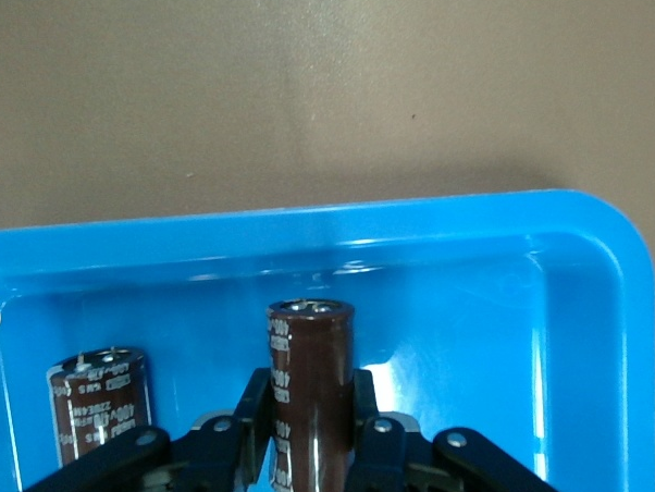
closer one (point <551, 72>, the upright brown electrolytic capacitor at <309, 347>)	The upright brown electrolytic capacitor at <309, 347>
Distance (the upright brown electrolytic capacitor at <309, 347>, the tray at <595, 343>)	11.0 cm
the tray at <595, 343> z-depth	15.5 cm
depth at point <259, 12>	15.9 cm
camera-to-point <551, 405> distance	17.5 cm
deeper of point <146, 298> and point <373, 418>	Point <146, 298>
point <160, 306> depth from viewpoint	16.2 cm
range to point <113, 274>	14.4 cm
